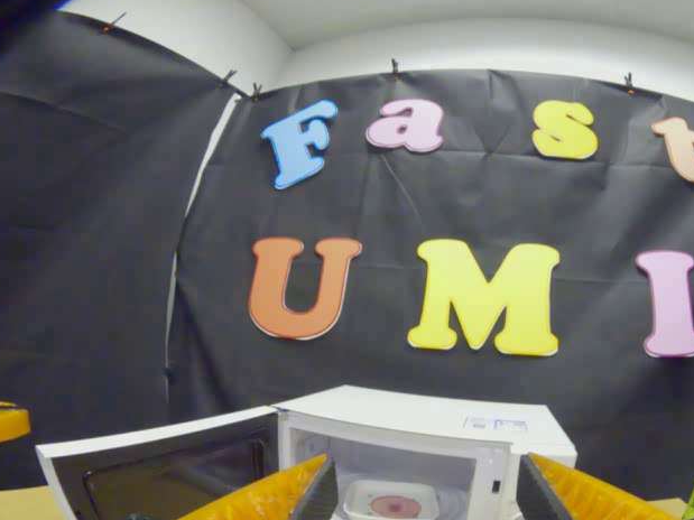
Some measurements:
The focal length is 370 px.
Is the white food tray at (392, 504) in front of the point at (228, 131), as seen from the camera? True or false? true
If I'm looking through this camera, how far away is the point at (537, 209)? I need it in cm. 75.3cm
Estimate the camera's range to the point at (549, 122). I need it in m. 0.808m
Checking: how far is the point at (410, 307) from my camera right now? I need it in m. 0.800m
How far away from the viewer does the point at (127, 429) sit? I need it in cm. 82.0cm
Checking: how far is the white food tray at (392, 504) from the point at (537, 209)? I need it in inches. 30.1in
